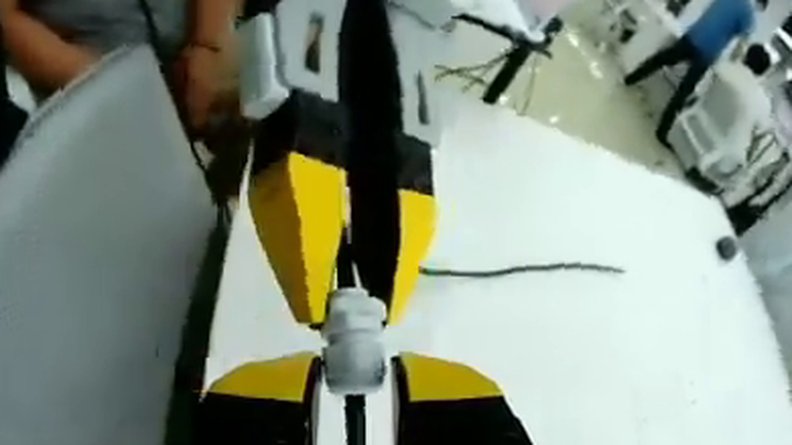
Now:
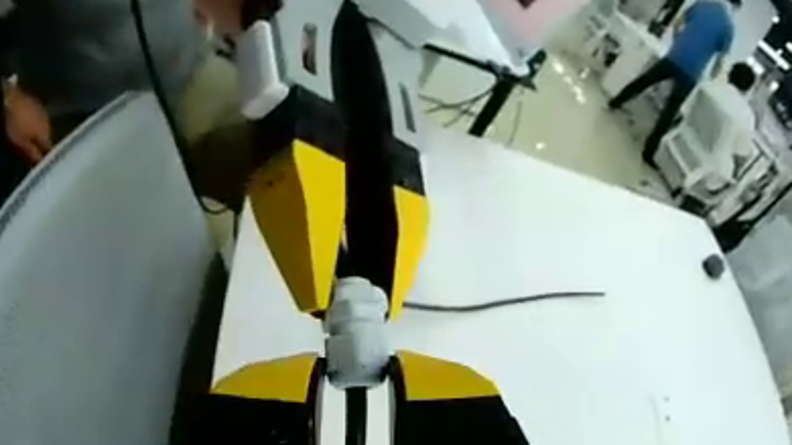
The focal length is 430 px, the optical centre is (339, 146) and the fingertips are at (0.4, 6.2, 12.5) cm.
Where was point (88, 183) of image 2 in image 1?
[81, 148]
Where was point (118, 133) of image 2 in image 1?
[113, 89]
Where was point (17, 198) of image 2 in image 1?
[9, 165]
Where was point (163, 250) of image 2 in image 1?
[159, 215]
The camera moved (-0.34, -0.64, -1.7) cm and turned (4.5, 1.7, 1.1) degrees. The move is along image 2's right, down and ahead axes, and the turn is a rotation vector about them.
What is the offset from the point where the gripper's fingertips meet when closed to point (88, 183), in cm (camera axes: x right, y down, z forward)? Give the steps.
Match in image 1: (81, 148)
Lens distortion: noticeable, but triangulation still works here
Corrected for the turn = (81, 148) rotated by (-4.5, -1.7, -1.1) degrees = (63, 187)
Disparity in x = 63 − 88 = -25 px
Pixels from centre = 63 − 339 = -276 px
Depth = (focal length × move right − pixels from centre × move ahead) / disparity = (430 × (-0.34) − (-276) × (-1.7)) / (-25) = (-146.2 − 469.2) / (-25) = -615.4 / (-25) = 24.6 cm
Right of the camera ≈ -16.4 cm
Down from the camera ≈ 2.4 cm
From the fingertips = (right, down, depth) − fingertips = (-16.4, 2.4, 24.6) − (0.4, 6.2, 12.5) = (-16.8, -3.8, 12.1) cm
Between the fingers? no
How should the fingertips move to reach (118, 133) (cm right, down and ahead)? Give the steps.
Match in image 1: (113, 89)
Lens distortion: too large to triangulate
Depth ≈ 27.5 cm
Right of the camera ≈ -15.6 cm
Down from the camera ≈ -1.0 cm
From the fingertips = (right, down, depth) − fingertips = (-15.6, -1.0, 27.5) − (0.4, 6.2, 12.5) = (-16.0, -7.2, 15.0) cm
Between the fingers? no
